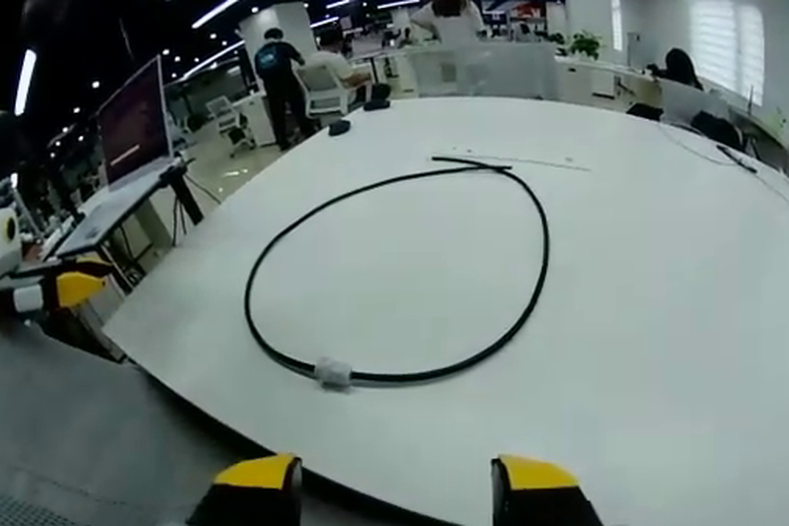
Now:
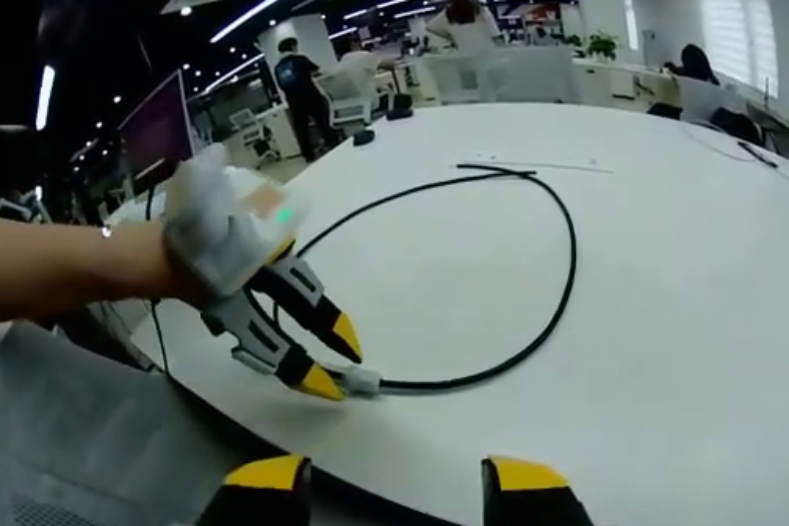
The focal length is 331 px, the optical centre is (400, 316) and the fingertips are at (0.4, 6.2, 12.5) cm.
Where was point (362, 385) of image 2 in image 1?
[333, 378]
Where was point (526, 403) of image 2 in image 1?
[497, 396]
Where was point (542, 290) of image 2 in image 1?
[513, 285]
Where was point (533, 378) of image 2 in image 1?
[504, 371]
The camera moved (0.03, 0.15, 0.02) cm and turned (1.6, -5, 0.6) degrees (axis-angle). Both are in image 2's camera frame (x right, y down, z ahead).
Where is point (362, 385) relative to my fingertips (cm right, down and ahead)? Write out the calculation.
Match in image 1: (333, 378)
Lens distortion: small
With the camera's turn undone = (333, 378) rotated by (-1.6, 5, -0.6) degrees = (363, 387)
Disparity in y = 387 - 385 = 2 px, too small to triangulate
Estimated depth ≈ 27.1 cm
Right of the camera ≈ -3.2 cm
Down from the camera ≈ 5.8 cm
Offset = (right, down, depth) - fingertips = (-3.2, 5.8, 27.1) - (0.4, 6.2, 12.5) = (-3.6, -0.4, 14.6) cm
Would the fingertips close on that exact spot? no
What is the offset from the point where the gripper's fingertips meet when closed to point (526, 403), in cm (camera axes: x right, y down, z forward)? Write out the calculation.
Match in image 1: (497, 396)
Lens distortion: small
With the camera's turn undone = (497, 396) rotated by (-1.6, 5, -0.6) degrees = (531, 407)
Disparity in x = 531 - 526 = 5 px, too small to triangulate
Estimated depth ≈ 23.4 cm
Right of the camera ≈ 9.7 cm
Down from the camera ≈ 6.6 cm
Offset = (right, down, depth) - fingertips = (9.7, 6.6, 23.4) - (0.4, 6.2, 12.5) = (9.3, 0.4, 10.9) cm
Would the fingertips close on that exact spot? no
